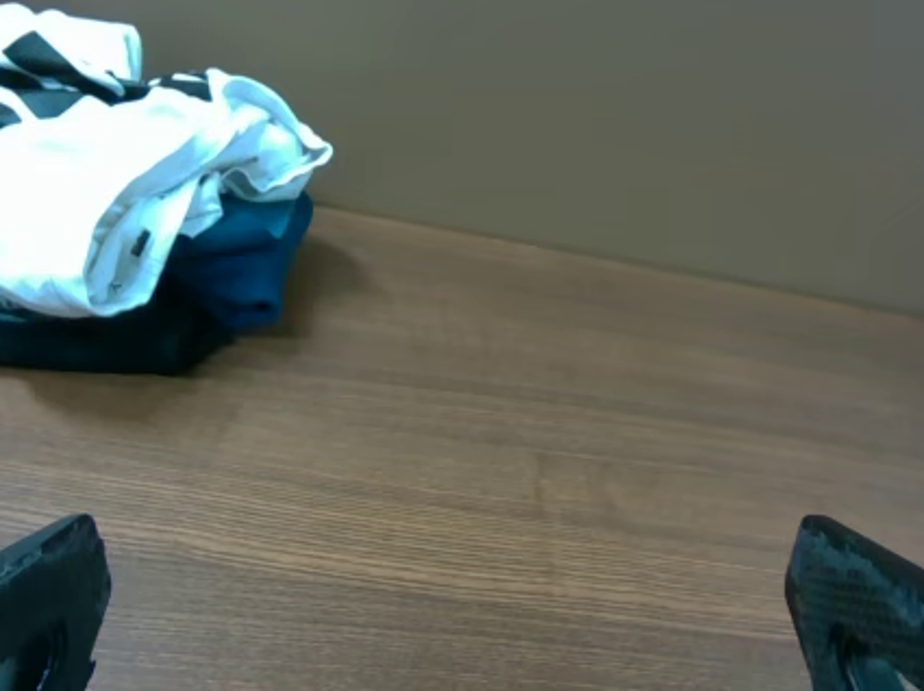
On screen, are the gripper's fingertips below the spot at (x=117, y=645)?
No.
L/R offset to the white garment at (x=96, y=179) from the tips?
Roughly 0.167 m to the left.
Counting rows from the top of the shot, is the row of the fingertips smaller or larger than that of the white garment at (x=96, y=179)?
The row number is larger for the fingertips.
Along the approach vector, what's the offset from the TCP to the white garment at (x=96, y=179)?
It's 0.250 m.
